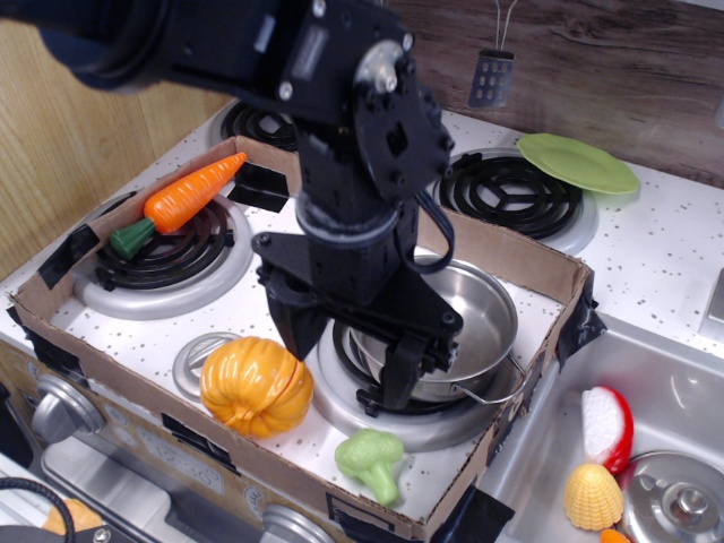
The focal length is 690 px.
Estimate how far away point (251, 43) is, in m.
0.17
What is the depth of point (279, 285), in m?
0.31
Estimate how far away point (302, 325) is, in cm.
33.1
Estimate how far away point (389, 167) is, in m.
0.23
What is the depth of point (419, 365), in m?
0.29
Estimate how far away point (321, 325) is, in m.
0.35
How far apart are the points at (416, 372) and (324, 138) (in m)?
0.11
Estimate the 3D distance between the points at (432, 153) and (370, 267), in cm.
5.3
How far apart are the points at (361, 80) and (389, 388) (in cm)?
15.7
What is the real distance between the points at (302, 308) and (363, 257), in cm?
7.3
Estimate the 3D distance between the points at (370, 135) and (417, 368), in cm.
11.7
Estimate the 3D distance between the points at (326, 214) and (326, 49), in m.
0.08
